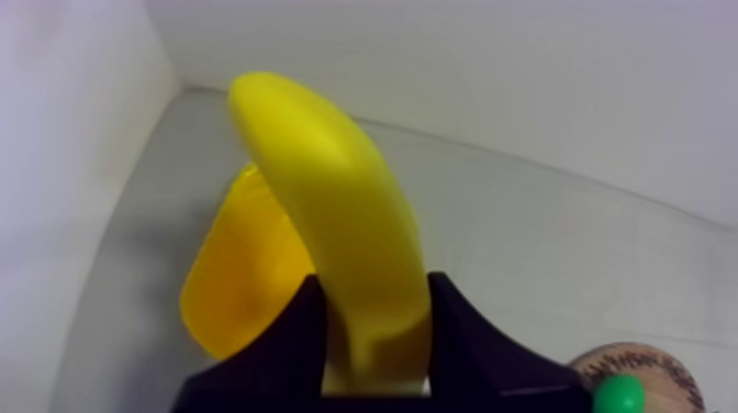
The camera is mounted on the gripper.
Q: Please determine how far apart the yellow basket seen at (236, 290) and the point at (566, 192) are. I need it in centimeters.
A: 45.0 centimeters
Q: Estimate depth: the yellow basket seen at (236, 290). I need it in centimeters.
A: 45.2 centimeters
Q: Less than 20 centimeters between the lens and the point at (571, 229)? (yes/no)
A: No
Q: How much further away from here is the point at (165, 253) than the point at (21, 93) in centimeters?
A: 17.9 centimeters
